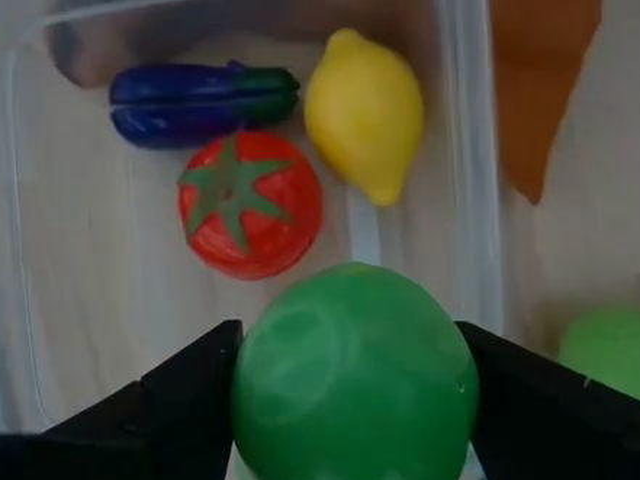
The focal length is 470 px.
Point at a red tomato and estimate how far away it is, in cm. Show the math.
Position in the image: (248, 180)
Opposite edges: (250, 132), (250, 279)
Apparent size = 279 - 132 = 147 px
Actual size ≈ 5.1 cm
Depth = focal length · actual size / apparent size = 470 · 5.1 / 147 = 16.3 cm
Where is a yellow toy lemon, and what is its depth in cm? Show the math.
Position in the image: (364, 106)
Opposite edges: (337, 173), (395, 53)
Apparent size = √((395 - 337)² + (173 - 53)²) = 133 px
Actual size ≈ 4.4 cm
Depth = focal length · actual size / apparent size = 470 · 4.4 / 133 = 15.5 cm
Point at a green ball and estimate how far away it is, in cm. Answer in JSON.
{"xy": [354, 392], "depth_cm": 7.0}
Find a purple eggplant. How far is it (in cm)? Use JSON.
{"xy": [183, 105], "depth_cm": 17.7}
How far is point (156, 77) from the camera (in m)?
0.176
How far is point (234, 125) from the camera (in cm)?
18.0
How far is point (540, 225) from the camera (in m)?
0.189
